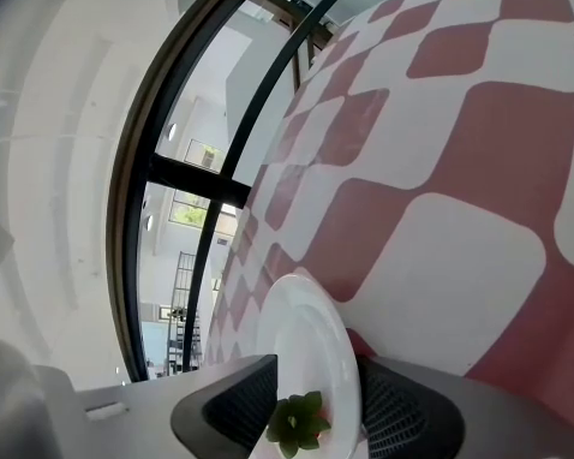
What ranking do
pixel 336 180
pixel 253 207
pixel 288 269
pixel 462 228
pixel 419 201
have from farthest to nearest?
1. pixel 253 207
2. pixel 288 269
3. pixel 336 180
4. pixel 419 201
5. pixel 462 228

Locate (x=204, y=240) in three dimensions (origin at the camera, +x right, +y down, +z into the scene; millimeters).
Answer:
(-208, 24, 449)

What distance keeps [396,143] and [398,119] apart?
0.023 m

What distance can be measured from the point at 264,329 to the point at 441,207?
0.153 m

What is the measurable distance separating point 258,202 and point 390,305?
10.15 inches

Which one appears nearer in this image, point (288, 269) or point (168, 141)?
point (288, 269)

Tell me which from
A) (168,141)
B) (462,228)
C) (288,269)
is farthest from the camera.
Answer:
(168,141)

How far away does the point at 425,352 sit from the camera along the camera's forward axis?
55 mm

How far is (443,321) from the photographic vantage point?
5.5cm

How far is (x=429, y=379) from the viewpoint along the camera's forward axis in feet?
0.138

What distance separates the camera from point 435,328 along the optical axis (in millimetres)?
57

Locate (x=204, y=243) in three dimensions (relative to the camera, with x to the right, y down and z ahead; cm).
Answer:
(-20.9, 3.0, 45.1)

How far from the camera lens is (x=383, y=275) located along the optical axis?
8.9cm

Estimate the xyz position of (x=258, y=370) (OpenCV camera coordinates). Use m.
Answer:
(-0.015, 0.064, 0.069)

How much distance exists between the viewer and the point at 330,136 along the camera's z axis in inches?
6.98

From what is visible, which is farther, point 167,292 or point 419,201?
point 167,292

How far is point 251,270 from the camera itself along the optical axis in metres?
0.255

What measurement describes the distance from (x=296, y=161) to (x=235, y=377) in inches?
8.82

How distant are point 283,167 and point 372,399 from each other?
0.261 meters

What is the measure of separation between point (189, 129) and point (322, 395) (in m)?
5.659

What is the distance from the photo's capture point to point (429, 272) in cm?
6.8

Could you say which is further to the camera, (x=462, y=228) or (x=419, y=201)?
(x=419, y=201)

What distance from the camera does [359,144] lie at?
137 mm
